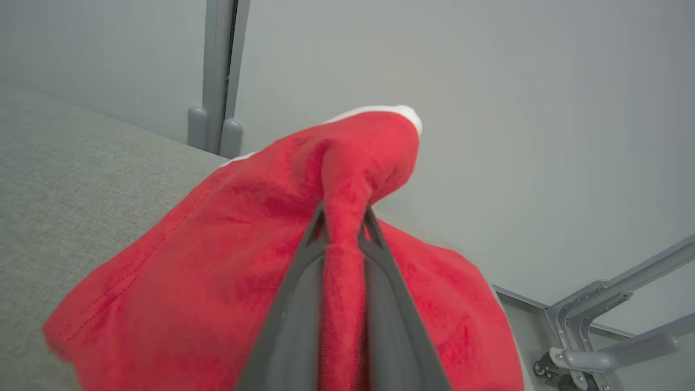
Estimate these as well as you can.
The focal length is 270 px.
Query: Is point (178, 172) at a shallower depth than point (621, 158)? (yes/no)
Result: yes
Query: What depth does the camera see point (550, 103) at (centimetres)?
Result: Approximately 43.6 cm.
Query: Distance of point (520, 181) from the lens (centimetres)?
Result: It's roughly 54.2 cm from the lens.
Query: the depth at point (441, 210) (centimetres)?
Result: Estimated at 61.1 cm.
Query: how far apart point (550, 103) and point (441, 210)
Report lengths in centimetres.
Result: It's about 28.8 cm.
Query: distance point (621, 158) and point (520, 181)
Report lengths in centimetres.
Result: approx 18.0 cm
Query: Depth to point (596, 205), please. Report lengths in centimetres.
Result: The depth is 55.9 cm.
Query: distance camera point (463, 143)
Report lengths in centimetres.
Result: Around 49.8 cm.
